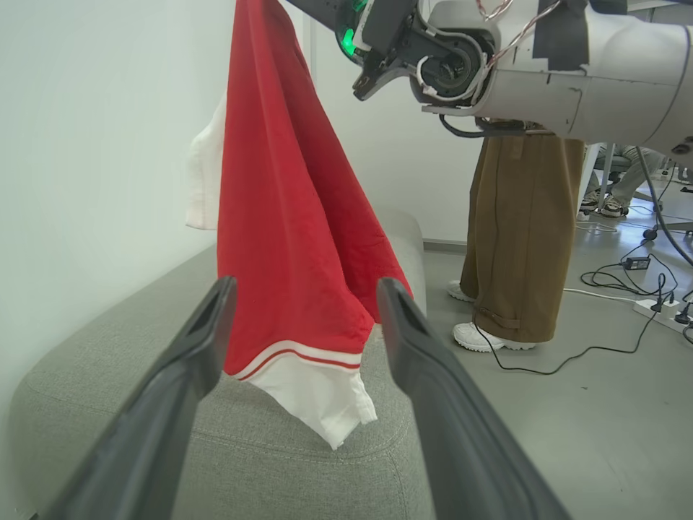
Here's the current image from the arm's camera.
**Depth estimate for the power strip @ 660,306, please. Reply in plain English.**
Estimated at 141.4 cm.

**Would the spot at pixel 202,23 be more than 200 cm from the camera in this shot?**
No

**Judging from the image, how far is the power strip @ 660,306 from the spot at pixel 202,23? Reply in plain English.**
My estimate is 181.3 cm.

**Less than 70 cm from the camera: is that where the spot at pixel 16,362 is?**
Yes

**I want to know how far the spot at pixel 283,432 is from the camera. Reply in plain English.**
36.6 cm, roughly.

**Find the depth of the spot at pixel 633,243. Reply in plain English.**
Maybe 223.4 cm.

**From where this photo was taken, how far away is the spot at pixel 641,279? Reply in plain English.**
The camera is 171.7 cm from the spot at pixel 641,279.

